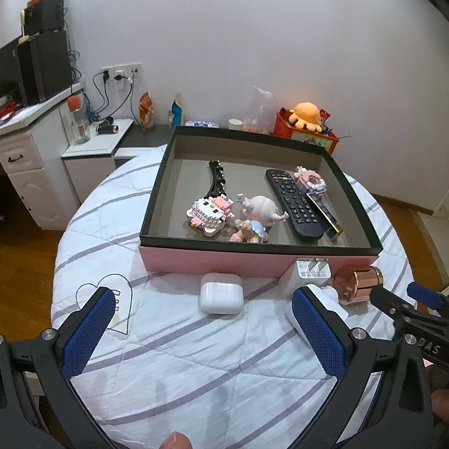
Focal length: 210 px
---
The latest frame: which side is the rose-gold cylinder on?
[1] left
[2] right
[2] right
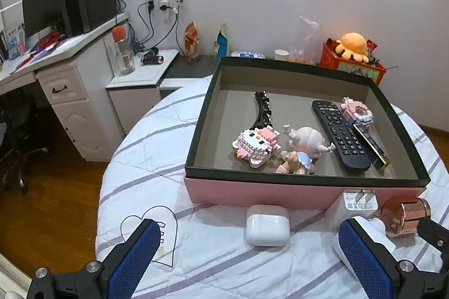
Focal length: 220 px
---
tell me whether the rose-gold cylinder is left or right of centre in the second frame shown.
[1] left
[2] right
[2] right
